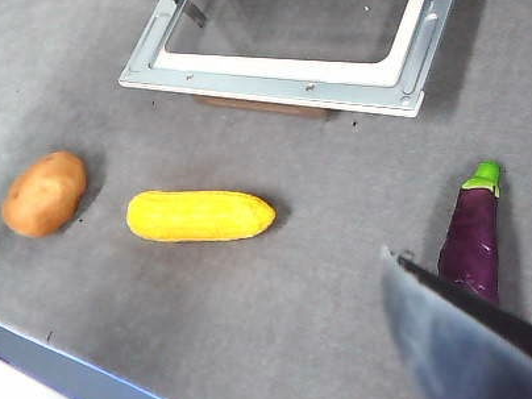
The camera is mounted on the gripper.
Q: Tallying items from right to left across the image, does the purple eggplant get tallied before the yellow corn cob?
A: Yes
Q: If a sheet were pulled sideways across the picture so it covered the purple eggplant before the yellow corn cob, which side would it come from, right or left?
A: Right
